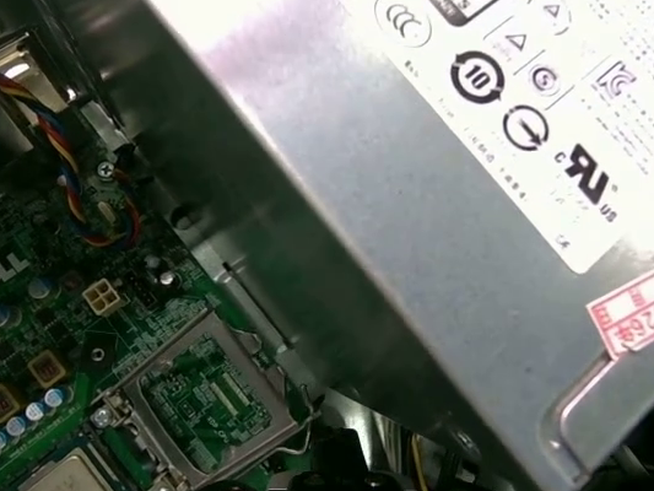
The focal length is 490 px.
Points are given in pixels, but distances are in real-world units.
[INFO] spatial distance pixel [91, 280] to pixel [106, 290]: 10mm
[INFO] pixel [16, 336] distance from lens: 170mm
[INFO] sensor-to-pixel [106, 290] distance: 173mm
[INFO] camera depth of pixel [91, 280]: 179mm
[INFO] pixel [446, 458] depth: 179mm
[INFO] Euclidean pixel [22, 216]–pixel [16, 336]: 45mm
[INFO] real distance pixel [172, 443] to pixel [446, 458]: 100mm
